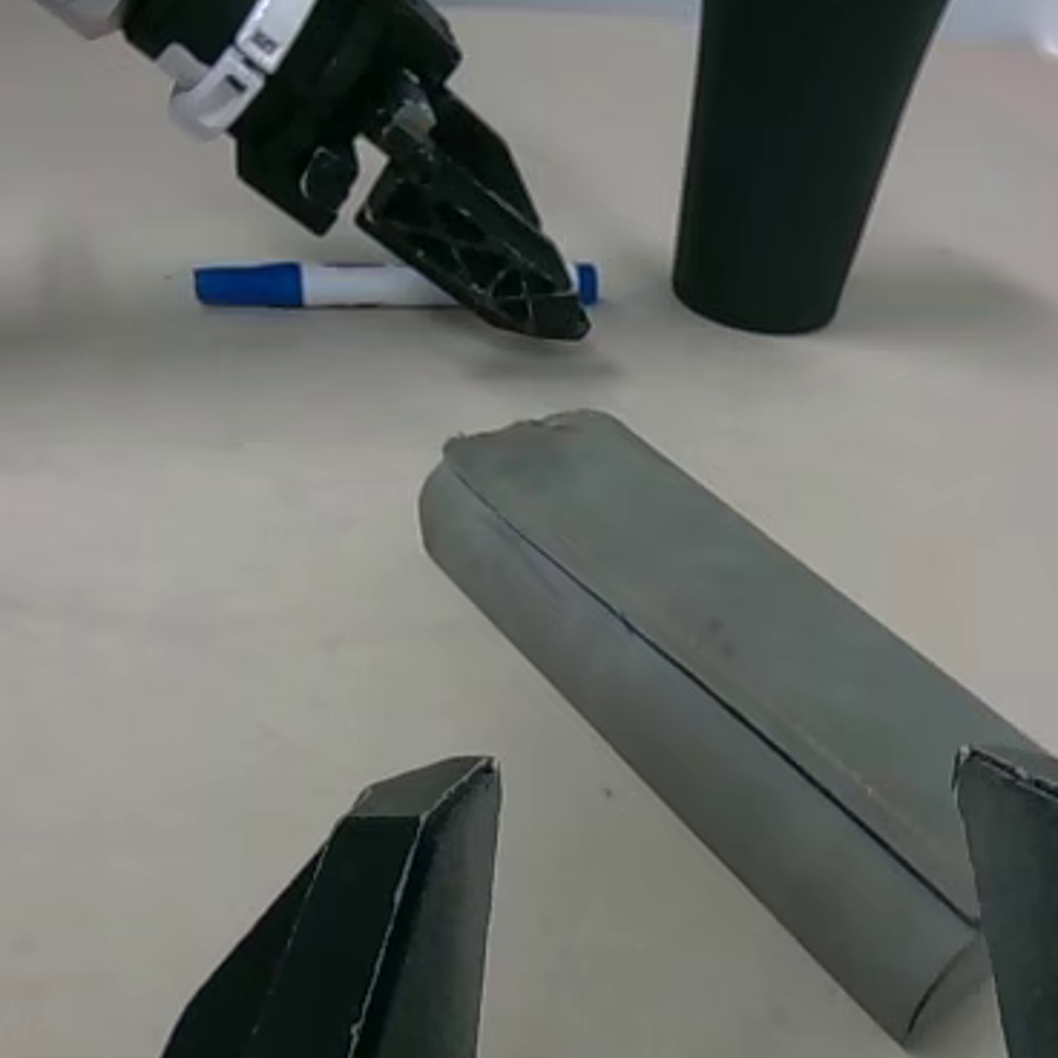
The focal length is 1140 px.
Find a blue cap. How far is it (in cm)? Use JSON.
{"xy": [225, 286], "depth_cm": 34.9}
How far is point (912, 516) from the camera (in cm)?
30.8
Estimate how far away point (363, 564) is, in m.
0.260
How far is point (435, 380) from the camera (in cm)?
32.9
